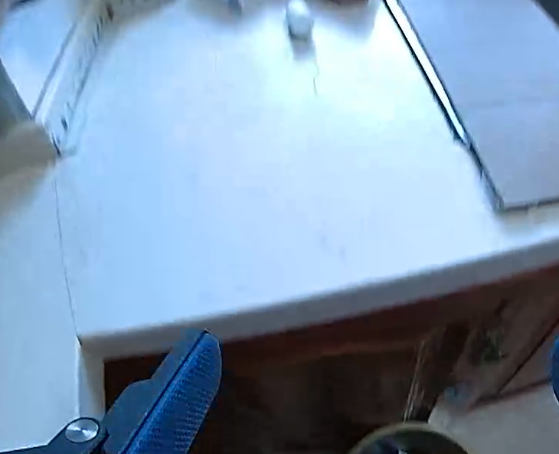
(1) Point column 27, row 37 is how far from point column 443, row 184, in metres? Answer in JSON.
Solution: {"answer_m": 0.392}
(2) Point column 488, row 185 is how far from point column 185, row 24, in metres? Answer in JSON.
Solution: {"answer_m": 0.386}
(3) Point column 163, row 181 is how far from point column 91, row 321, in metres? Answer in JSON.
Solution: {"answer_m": 0.122}
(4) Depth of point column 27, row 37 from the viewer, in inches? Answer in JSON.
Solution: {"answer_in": 14.8}
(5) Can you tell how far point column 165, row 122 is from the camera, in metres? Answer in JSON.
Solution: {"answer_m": 0.408}
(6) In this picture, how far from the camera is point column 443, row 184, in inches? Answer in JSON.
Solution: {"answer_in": 12.6}
